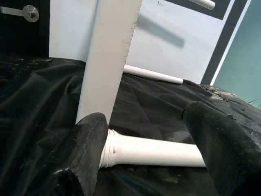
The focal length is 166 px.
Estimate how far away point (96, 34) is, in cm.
15.1
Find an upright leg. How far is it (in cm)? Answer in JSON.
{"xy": [107, 56], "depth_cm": 16.3}
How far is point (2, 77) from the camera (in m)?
0.39
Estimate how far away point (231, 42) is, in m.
0.89
